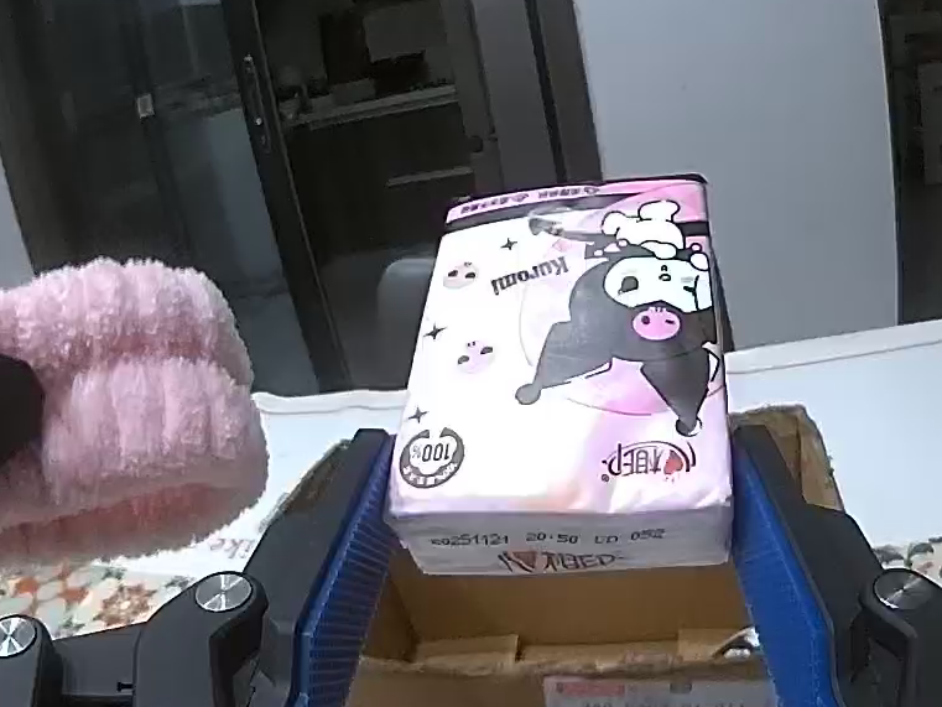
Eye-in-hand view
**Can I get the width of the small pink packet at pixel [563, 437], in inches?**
Approximately 2.0 inches

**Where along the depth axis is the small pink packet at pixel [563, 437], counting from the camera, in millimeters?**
Approximately 109 millimeters

